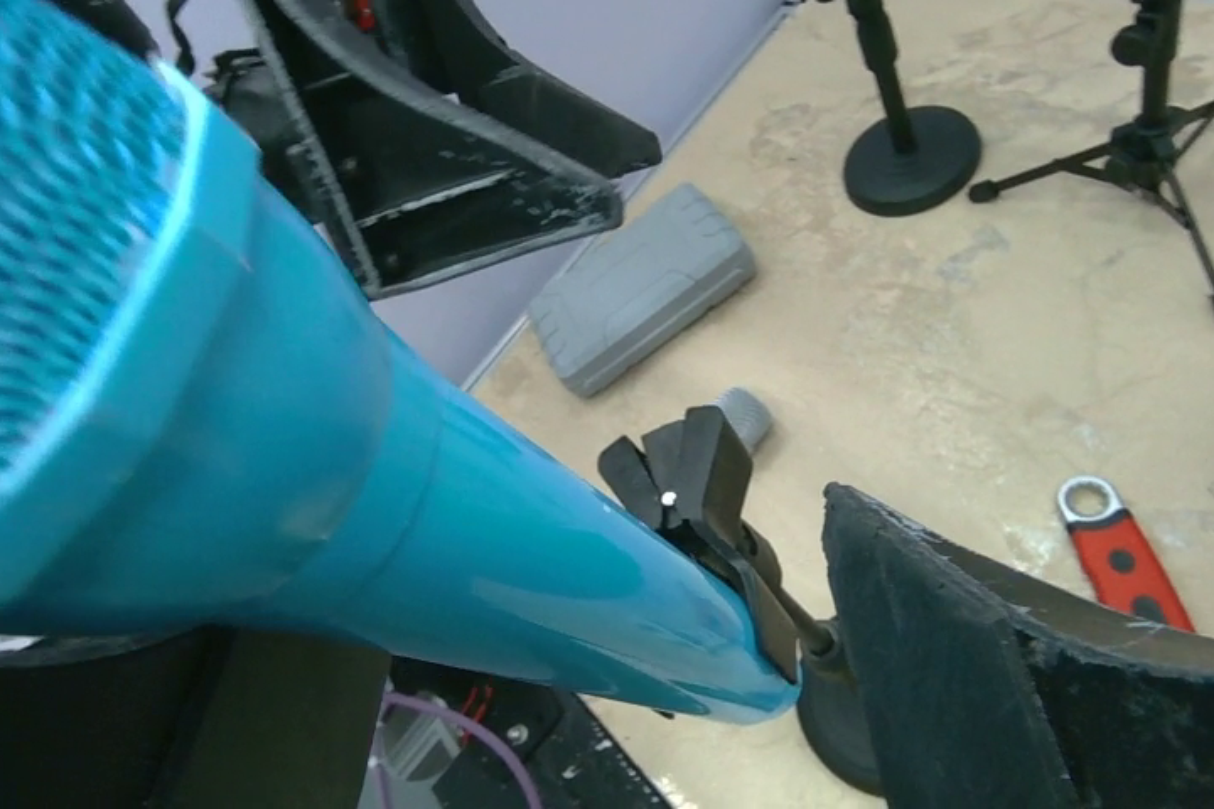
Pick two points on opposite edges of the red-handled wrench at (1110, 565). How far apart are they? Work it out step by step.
Physical size ≈ 3.5 cm
Opposite edges: (1088, 577), (1148, 546)
Apparent size = √((1148 - 1088)² + (577 - 546)²) = 68 px
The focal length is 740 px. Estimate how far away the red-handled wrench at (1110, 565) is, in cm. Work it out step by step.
Depth = focal length × physical size / apparent size = 740 × 3.5 / 68 = 38.1 cm
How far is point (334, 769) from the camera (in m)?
0.099
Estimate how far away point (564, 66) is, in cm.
72.9
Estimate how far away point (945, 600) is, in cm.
9.2
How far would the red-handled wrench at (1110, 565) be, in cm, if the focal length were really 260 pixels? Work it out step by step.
Depth = focal length × physical size / apparent size = 260 × 3.5 / 68 = 13.4 cm
